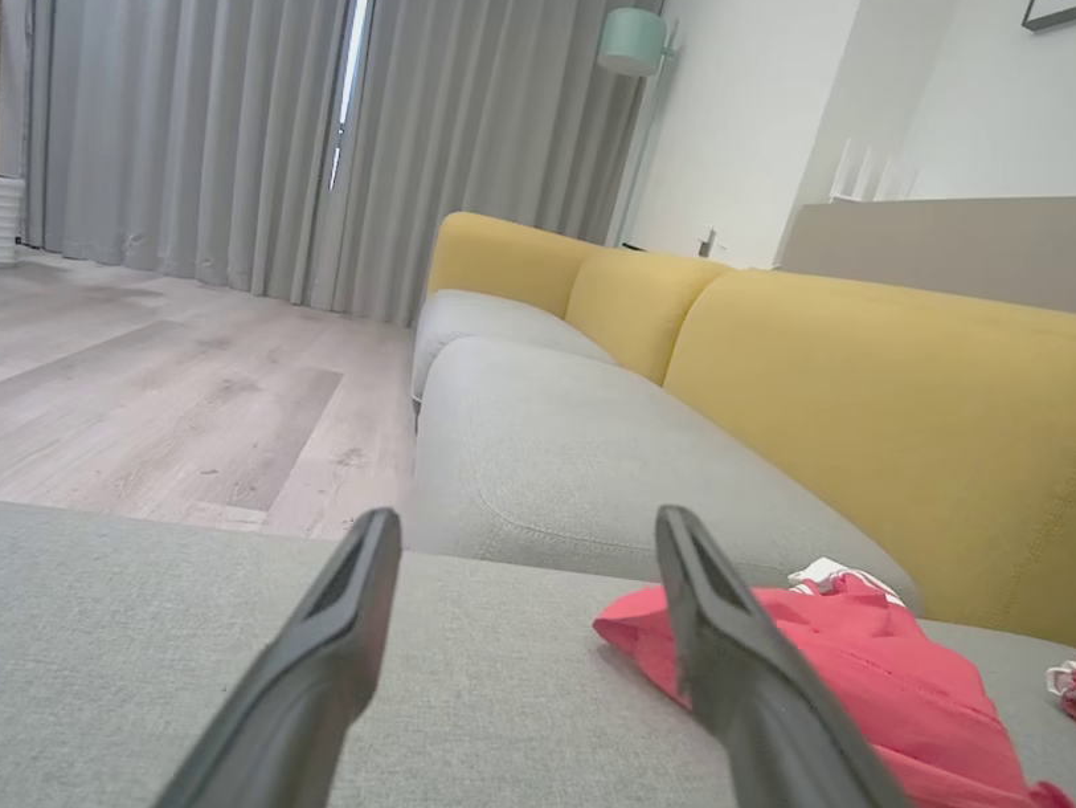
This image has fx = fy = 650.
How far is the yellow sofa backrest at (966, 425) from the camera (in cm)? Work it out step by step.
True size: about 40.2 cm
Edges: (923, 597), (998, 303)
Size in the image = sqrt((998 - 923)^2 + (597 - 303)^2) = 303 px
Depth = focal length * true size / size in the image = 650 * 40.2 / 303 = 86.2 cm
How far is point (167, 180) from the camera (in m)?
3.161
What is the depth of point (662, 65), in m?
3.095
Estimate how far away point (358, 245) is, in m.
3.406
